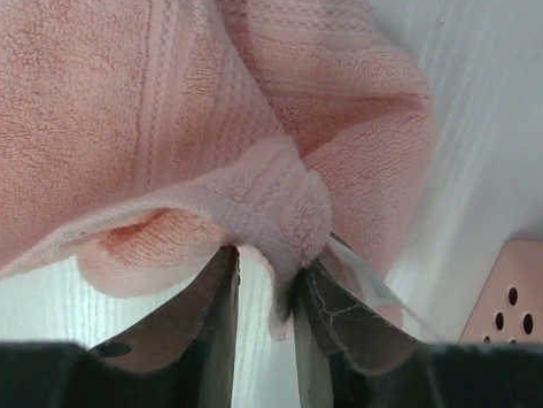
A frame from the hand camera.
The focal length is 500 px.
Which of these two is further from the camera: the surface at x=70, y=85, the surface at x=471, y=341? surface at x=471, y=341
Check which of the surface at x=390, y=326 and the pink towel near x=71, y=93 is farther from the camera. pink towel near x=71, y=93
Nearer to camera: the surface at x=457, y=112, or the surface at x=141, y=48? surface at x=141, y=48
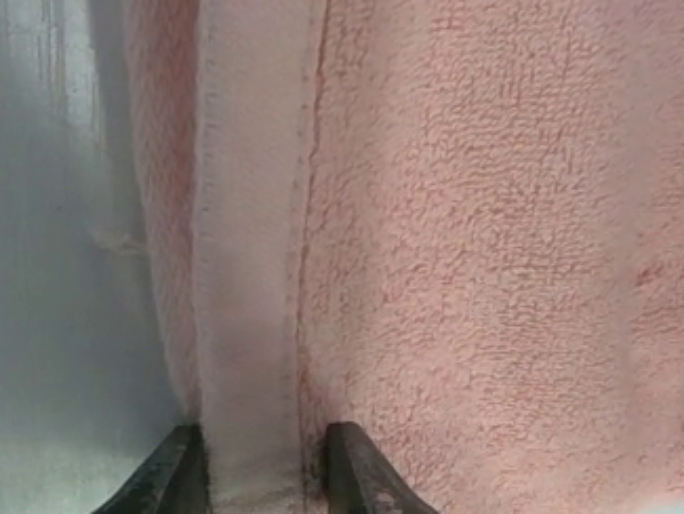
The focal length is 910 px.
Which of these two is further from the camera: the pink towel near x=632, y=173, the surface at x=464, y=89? pink towel near x=632, y=173
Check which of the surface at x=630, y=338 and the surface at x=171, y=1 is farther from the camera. surface at x=630, y=338
